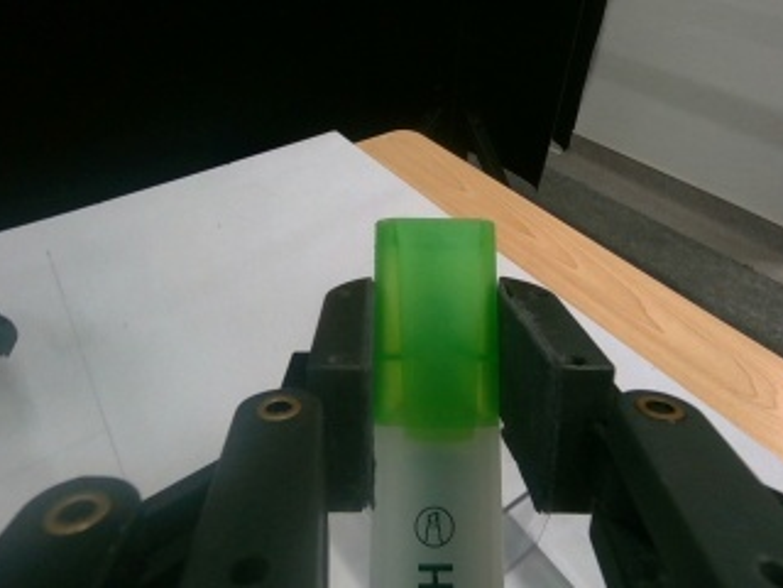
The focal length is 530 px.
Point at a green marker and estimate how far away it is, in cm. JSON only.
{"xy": [436, 425], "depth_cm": 8.3}
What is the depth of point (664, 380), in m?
0.328
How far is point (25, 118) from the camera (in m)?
0.743
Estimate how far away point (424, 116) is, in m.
1.333
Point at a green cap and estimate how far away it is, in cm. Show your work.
Position in the image: (434, 251)
Edges: (436, 219), (436, 427)
Size in the image = 427 - 219 = 208 px
True size ≈ 3.4 cm
Distance from the camera = focal length * true size / size in the image = 530 * 3.4 / 208 = 8.7 cm
